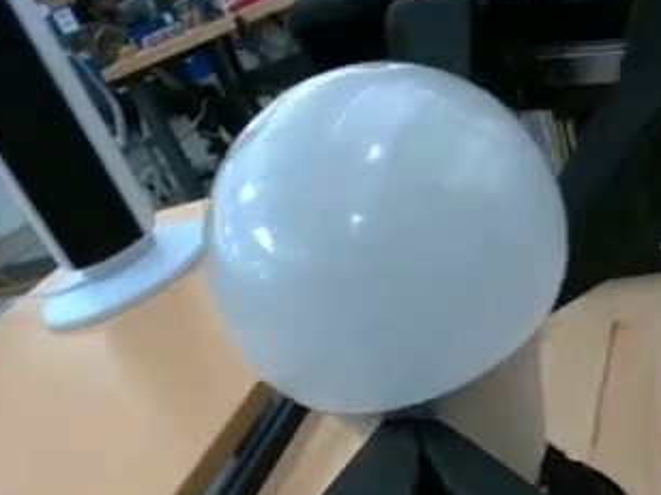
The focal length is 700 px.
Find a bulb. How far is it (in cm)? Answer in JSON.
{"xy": [385, 223], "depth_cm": 9.4}
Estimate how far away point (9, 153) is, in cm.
86.9
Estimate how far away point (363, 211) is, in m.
0.094
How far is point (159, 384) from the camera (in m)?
0.743
